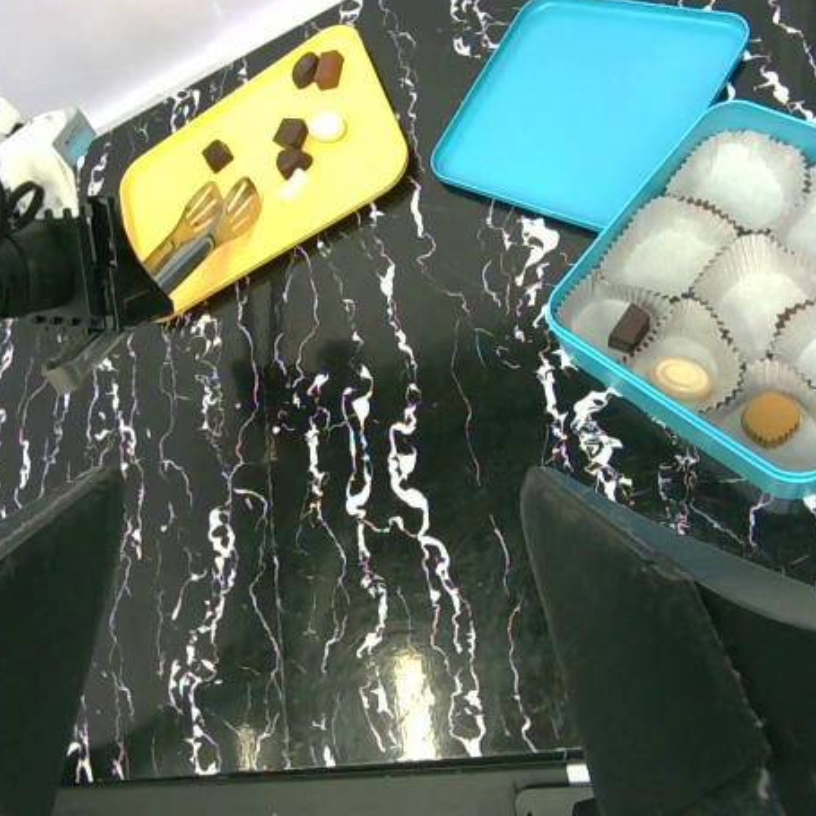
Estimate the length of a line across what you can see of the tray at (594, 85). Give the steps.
Actual size ≈ 18.9 cm
Opposite edges: (522, 205), (650, 4)
Size in pixels = √((650 − 522)² + (205 − 4)²) = 238 px
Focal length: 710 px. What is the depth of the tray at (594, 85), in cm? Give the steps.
Depth = focal length × actual size ÷ size in pixels = 710 × 18.9 ÷ 238 = 56.4 cm
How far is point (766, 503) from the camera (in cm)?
41.0
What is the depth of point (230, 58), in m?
0.778
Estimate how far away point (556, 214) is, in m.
0.525
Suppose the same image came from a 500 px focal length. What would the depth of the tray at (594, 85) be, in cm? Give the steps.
Depth = focal length × actual size ÷ size in pixels = 500 × 18.9 ÷ 238 = 39.7 cm
